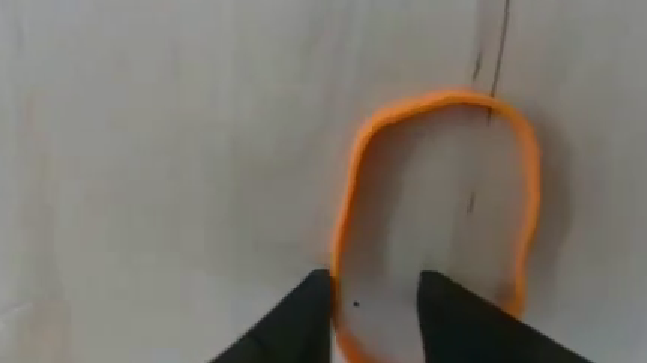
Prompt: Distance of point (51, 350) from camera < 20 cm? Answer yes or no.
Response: Yes.

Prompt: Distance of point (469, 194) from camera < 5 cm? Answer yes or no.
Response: No.

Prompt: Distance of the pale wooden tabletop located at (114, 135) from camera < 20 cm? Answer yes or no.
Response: Yes.

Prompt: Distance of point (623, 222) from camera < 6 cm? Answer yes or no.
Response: No.

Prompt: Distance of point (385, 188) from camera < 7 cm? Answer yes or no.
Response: No.

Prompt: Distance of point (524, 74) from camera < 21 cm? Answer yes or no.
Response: Yes.

